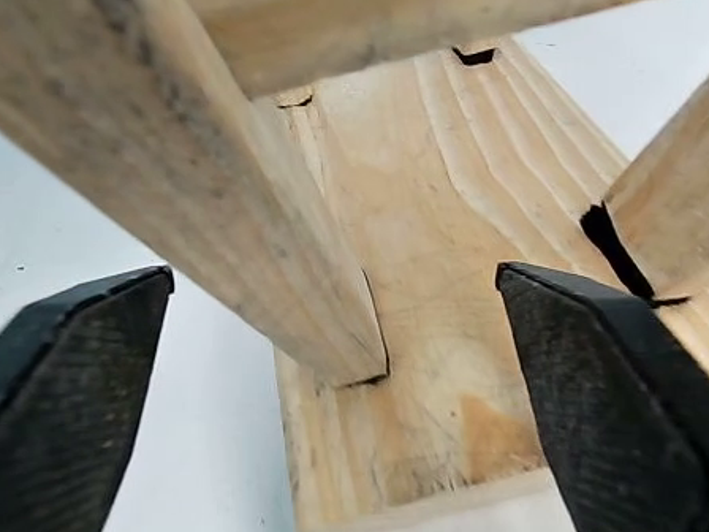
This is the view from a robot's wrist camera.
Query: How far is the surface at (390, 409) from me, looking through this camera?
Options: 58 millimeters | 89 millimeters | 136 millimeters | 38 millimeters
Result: 136 millimeters
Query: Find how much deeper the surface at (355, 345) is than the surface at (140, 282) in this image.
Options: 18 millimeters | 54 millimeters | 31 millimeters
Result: 31 millimeters
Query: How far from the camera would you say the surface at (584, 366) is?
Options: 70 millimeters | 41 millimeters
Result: 70 millimeters
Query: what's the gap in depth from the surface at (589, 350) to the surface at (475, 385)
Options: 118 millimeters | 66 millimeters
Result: 66 millimeters
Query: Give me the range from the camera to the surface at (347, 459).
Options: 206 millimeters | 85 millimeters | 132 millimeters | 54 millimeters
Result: 132 millimeters
